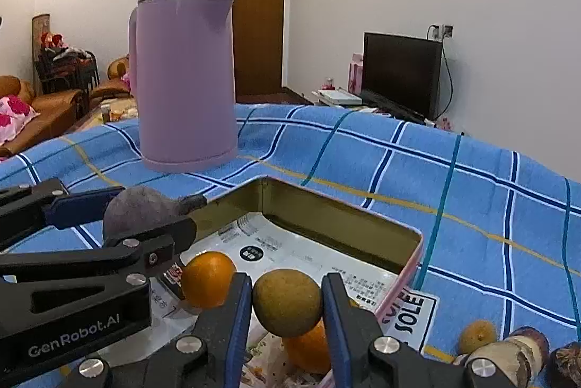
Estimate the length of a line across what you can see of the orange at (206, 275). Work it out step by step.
Real size ≈ 3.7 cm
Edges: (195, 306), (216, 251)
Size in pixels = sqrt((216 - 195)^2 + (306 - 251)^2) = 59 px
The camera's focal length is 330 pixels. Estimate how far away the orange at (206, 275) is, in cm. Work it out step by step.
Distance from the camera = focal length * real size / size in pixels = 330 * 3.7 / 59 = 20.7 cm
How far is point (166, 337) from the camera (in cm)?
18.1
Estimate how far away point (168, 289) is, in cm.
21.4
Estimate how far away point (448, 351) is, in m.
0.17
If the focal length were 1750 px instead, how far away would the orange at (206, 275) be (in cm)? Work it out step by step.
Distance from the camera = focal length * real size / size in pixels = 1750 * 3.7 / 59 = 109.7 cm
